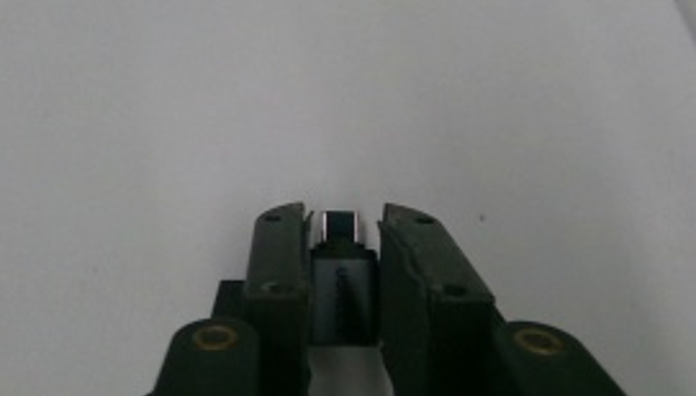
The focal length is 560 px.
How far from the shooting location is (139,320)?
0.11m

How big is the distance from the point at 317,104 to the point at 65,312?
0.07 metres

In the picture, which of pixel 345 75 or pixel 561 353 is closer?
pixel 561 353

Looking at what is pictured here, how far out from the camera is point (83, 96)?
0.395ft

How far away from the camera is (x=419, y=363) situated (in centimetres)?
7.3

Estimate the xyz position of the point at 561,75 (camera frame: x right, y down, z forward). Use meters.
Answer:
(0.048, -0.028, 0.132)

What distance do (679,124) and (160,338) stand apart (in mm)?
120

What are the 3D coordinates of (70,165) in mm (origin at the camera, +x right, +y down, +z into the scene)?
(-60, -7, 115)

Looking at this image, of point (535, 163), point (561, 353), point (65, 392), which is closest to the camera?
point (561, 353)

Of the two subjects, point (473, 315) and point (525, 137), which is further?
point (525, 137)

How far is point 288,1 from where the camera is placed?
0.13 m

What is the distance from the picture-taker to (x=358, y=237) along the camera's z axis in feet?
0.33

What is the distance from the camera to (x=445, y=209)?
0.394ft

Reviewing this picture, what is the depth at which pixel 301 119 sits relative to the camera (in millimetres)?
123

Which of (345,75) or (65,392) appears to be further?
(345,75)

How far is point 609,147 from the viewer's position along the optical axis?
5.03 inches

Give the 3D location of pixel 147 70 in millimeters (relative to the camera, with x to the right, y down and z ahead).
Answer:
(-46, -29, 124)

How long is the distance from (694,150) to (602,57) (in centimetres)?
2.8

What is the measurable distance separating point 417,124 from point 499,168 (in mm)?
20

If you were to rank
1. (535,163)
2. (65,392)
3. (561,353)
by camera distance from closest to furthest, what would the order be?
(561,353) → (65,392) → (535,163)

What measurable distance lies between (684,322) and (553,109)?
1.99 inches

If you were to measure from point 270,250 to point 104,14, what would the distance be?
83 mm

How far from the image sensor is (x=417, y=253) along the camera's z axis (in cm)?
7.9
